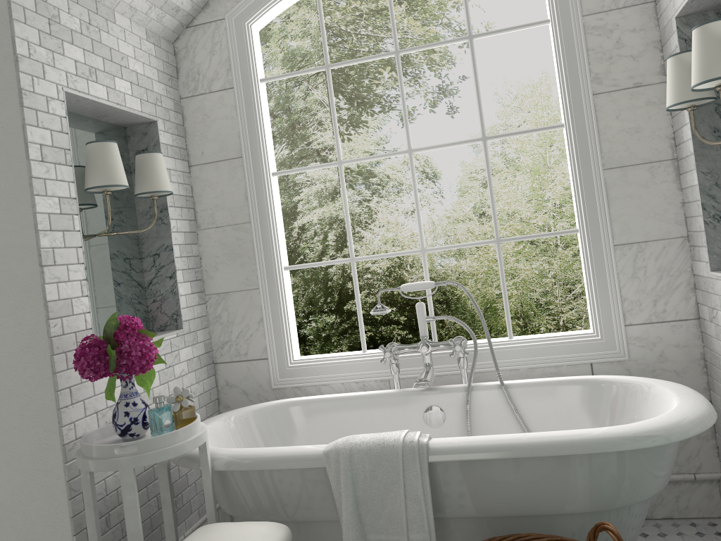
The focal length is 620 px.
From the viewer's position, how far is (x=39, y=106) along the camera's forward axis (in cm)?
241

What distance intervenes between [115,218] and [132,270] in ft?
0.92

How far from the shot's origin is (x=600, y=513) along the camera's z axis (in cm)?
211

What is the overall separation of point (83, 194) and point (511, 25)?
21.6 feet

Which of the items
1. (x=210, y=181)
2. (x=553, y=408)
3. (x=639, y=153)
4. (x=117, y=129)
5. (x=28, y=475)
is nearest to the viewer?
(x=28, y=475)

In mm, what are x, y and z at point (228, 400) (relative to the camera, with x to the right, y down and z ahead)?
(-734, 868, 3468)

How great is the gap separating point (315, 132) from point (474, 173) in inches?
89.2

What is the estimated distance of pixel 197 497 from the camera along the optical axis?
10.3ft

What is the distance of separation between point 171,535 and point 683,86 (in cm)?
266

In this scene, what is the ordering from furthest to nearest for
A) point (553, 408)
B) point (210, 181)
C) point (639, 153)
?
point (210, 181)
point (639, 153)
point (553, 408)

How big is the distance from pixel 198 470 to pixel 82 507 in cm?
87

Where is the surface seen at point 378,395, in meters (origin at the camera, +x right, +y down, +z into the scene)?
(0.09, 0.72, 2.98)

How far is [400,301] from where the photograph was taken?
8.41m

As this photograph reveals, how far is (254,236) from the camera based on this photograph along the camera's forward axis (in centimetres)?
341

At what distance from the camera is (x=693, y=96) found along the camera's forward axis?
241cm

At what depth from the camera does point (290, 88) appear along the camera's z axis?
8.73 m

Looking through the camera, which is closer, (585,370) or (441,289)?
(585,370)

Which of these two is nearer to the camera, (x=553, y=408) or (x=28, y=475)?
(x=28, y=475)

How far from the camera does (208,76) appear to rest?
3470 mm

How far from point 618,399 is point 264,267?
187 cm

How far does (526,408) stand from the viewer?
110 inches

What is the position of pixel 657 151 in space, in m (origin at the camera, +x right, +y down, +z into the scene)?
(1.40, -0.44, 2.93)

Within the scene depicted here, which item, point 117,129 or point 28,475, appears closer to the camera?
point 28,475
